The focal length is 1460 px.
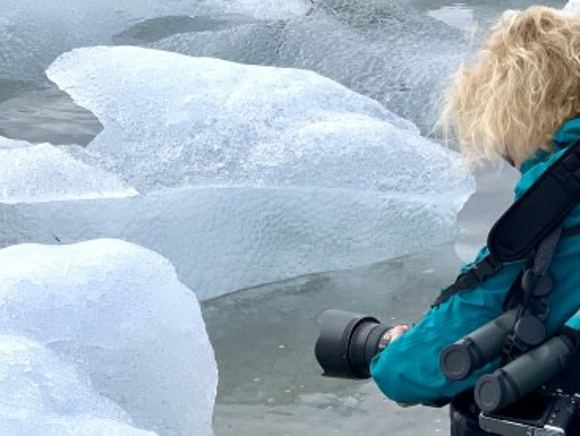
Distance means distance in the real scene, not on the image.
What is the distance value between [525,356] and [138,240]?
211 cm

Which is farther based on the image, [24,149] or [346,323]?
[24,149]

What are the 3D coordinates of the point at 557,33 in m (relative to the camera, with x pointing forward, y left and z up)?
(2.57, -0.46, 0.32)

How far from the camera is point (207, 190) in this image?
4.44 m

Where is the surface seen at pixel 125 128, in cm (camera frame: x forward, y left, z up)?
(463, 52, 28)

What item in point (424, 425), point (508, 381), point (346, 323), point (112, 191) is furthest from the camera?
point (112, 191)

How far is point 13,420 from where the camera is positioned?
247cm

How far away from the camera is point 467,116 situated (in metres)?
2.68

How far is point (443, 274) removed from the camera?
14.3 ft

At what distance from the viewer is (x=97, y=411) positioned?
2756 mm

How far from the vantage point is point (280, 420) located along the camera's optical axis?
359 cm

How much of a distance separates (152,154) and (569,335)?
7.48 ft

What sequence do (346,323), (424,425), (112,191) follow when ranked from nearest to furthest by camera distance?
(346,323)
(424,425)
(112,191)

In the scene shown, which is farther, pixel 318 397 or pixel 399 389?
pixel 318 397

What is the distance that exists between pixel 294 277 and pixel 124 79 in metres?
0.91

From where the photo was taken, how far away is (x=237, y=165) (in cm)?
444

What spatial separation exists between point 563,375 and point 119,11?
179 inches

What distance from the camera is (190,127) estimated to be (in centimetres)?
453

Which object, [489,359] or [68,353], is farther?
[68,353]

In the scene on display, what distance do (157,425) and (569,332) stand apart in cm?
102

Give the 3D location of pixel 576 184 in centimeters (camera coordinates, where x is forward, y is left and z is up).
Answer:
(236, -46, 5)

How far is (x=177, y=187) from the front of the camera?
442 centimetres

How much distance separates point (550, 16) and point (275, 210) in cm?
195
